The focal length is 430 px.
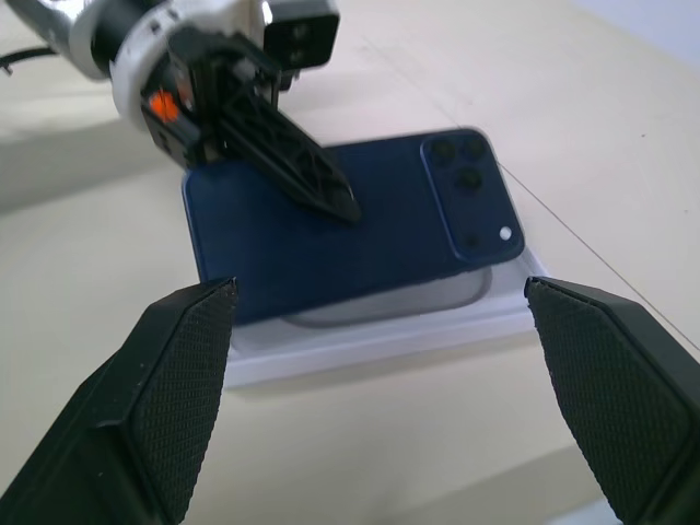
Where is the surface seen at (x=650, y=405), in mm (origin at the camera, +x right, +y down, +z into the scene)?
(44, 21, 61)

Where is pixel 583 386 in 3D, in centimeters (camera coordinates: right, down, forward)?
(4.3, 2.2, 7.7)

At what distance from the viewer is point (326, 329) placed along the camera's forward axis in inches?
7.74

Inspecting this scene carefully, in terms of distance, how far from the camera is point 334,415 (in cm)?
18.1

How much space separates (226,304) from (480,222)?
0.144 meters

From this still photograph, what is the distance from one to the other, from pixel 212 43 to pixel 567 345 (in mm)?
157

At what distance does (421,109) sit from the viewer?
1.178ft

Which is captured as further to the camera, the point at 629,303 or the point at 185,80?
the point at 185,80

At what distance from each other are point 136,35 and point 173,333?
0.150 meters

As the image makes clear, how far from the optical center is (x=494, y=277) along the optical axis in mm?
231

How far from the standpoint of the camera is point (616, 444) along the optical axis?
0.224ft

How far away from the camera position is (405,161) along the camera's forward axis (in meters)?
0.202

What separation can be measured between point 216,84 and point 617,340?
0.515 feet

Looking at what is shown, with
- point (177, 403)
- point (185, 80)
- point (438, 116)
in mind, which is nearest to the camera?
point (177, 403)

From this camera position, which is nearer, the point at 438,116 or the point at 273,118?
the point at 273,118

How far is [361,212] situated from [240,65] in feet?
0.256

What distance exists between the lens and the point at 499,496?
169 mm

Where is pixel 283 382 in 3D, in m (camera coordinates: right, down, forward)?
(-0.026, 0.052, 0.186)

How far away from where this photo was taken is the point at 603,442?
0.072 meters

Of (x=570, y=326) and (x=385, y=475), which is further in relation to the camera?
(x=385, y=475)

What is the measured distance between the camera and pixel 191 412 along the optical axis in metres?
0.072

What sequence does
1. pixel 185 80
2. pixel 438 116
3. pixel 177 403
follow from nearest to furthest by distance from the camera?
pixel 177 403 → pixel 185 80 → pixel 438 116

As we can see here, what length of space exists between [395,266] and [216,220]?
0.256 feet
